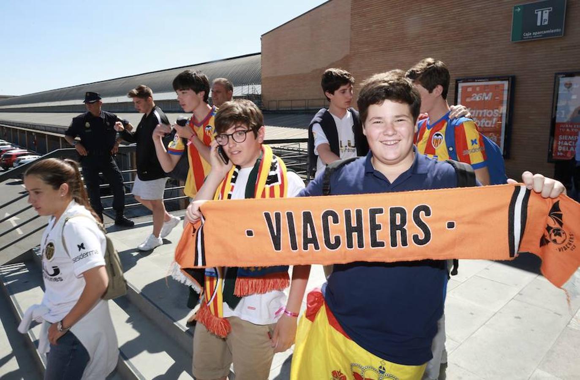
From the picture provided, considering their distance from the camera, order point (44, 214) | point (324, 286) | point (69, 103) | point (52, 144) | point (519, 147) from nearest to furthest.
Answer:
point (324, 286) → point (44, 214) → point (519, 147) → point (52, 144) → point (69, 103)

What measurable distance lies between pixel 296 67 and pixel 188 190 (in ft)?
76.2

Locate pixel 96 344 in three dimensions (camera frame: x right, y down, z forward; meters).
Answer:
(-1.19, 0.95, 2.31)

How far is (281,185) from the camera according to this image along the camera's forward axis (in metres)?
2.15

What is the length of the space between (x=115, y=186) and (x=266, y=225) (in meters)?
5.24

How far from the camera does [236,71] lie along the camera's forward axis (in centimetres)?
3747

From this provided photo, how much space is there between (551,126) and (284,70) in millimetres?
18503

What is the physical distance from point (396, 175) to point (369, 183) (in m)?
0.13

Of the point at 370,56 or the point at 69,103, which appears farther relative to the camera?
the point at 69,103

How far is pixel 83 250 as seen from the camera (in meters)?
2.18

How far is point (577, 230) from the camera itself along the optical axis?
160 centimetres

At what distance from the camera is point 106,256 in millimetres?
2359

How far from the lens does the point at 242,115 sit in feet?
6.86

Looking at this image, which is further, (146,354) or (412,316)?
(146,354)

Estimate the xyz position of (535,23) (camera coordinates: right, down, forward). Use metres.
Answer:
(7.22, -4.91, 11.03)

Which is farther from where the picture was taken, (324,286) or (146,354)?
(146,354)

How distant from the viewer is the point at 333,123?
344 centimetres

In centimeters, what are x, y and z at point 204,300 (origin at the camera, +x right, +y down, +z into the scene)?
(-51, 66, 224)

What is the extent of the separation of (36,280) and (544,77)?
13.3 metres

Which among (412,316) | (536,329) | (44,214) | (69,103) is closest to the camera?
(412,316)

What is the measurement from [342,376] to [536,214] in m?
1.11

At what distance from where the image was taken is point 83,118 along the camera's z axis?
5891mm

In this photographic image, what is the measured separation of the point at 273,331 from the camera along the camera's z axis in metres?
2.05
